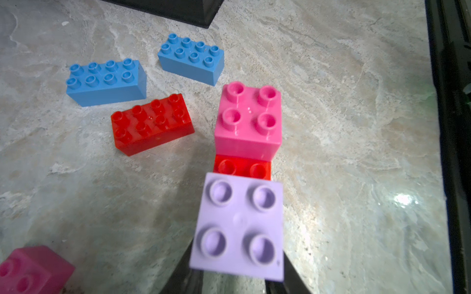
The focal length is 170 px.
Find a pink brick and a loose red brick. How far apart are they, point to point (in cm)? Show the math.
Pink brick: pixel (248, 121), depth ≈ 7.3 cm
Loose red brick: pixel (151, 124), depth ≈ 14.2 cm
Difference in the image plane ≈ 7.7 cm
Depth difference = 14.2 - 7.3 = 6.9 cm
Straight-line distance = √(difference in the image plane² + depth difference²) = √(7.7² + 6.9²) = 10.3 cm
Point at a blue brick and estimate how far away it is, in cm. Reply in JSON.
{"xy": [105, 81], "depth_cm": 15.1}
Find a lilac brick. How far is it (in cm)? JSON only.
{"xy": [240, 224], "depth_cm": 5.7}
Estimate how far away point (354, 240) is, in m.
0.13
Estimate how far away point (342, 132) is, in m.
0.17
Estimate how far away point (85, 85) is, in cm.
15.4
